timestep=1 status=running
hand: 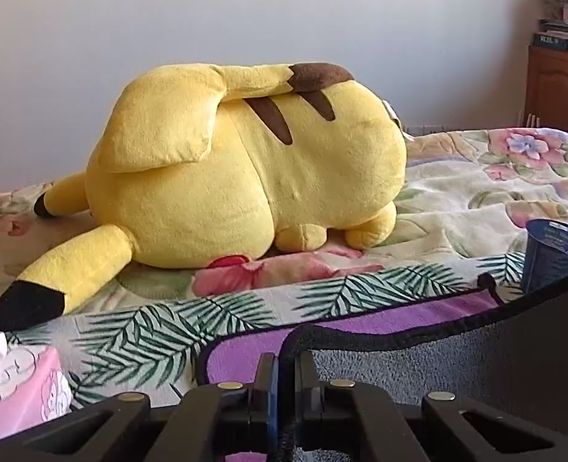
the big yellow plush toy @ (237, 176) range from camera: 480 mm
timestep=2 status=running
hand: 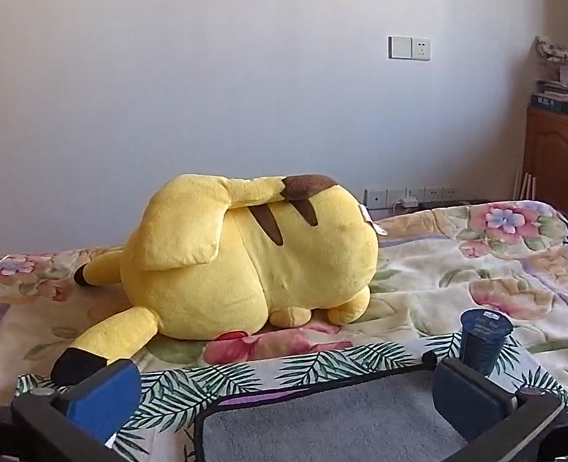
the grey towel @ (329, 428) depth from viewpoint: 437 mm
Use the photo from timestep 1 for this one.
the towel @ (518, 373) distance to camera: 188 mm
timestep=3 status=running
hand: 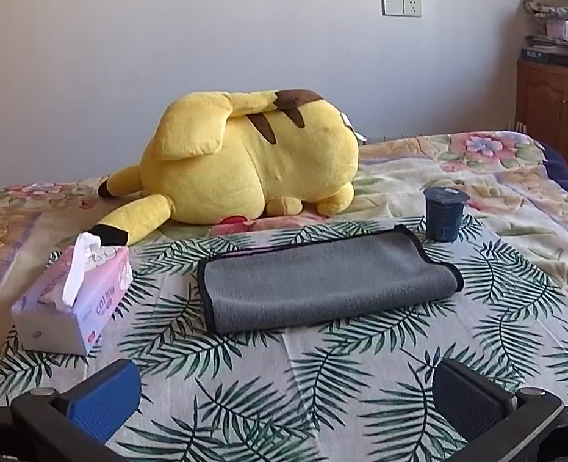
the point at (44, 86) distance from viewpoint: 1551 mm
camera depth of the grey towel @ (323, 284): 523 mm
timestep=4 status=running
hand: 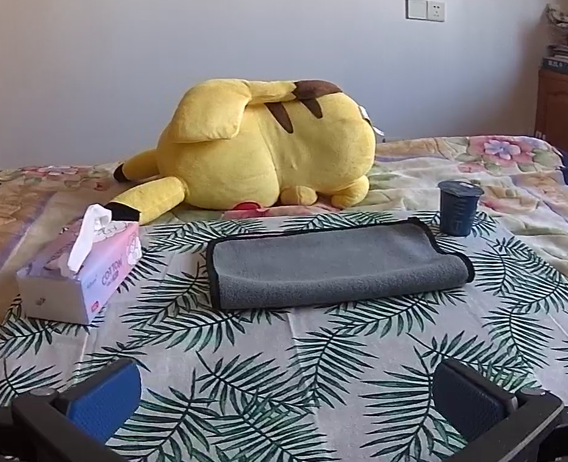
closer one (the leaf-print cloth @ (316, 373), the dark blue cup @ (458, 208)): The leaf-print cloth
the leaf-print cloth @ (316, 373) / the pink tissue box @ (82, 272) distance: 247 mm
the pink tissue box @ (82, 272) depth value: 419 mm
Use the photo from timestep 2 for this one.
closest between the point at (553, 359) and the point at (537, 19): The point at (553, 359)
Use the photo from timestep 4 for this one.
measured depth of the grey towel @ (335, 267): 516 mm
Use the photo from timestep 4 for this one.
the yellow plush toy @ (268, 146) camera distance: 758 mm
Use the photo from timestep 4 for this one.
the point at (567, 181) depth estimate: 931 mm
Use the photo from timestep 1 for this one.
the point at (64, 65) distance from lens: 1275 mm
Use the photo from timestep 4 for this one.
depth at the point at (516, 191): 841 mm
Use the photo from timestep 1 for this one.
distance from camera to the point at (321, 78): 507 mm
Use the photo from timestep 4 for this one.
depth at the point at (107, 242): 486 mm
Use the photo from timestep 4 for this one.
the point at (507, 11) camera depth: 1629 mm
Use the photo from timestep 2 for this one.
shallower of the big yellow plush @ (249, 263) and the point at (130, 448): The point at (130, 448)
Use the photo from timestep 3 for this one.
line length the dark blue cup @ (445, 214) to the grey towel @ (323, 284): 221 mm
